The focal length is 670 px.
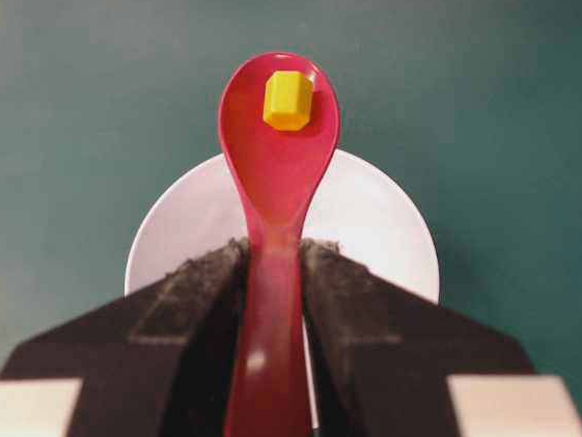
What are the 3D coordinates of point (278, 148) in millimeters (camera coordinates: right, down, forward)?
(-3, -18, 179)

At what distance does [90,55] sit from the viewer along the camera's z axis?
53.3 centimetres

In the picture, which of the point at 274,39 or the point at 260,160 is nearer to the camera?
the point at 260,160

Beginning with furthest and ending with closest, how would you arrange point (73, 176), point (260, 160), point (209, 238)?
point (73, 176), point (209, 238), point (260, 160)

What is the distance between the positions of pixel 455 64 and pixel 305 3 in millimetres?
133

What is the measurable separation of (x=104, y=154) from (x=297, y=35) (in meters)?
0.18

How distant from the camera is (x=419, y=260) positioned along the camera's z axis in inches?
14.58

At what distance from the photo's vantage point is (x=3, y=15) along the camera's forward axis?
0.56 meters

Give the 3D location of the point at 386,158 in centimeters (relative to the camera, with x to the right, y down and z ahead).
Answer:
(6.6, -4.2, 47.0)

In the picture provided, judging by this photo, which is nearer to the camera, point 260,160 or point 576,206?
point 260,160

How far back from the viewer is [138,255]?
354 millimetres

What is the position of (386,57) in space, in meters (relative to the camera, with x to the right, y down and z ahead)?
(0.073, -0.122, 0.517)

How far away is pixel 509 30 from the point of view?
52.6 centimetres

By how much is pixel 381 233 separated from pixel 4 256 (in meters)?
0.25

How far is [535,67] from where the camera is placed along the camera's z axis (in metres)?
0.51

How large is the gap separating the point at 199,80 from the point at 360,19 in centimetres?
13.8

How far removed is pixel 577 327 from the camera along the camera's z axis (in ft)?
1.31

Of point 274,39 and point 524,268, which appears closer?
point 524,268

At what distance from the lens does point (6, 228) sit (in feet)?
1.49

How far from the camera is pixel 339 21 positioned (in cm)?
53.9

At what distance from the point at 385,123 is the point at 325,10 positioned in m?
0.12

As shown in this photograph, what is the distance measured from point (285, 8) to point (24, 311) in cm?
30.9

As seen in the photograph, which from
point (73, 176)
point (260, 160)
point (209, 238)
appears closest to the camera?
point (260, 160)
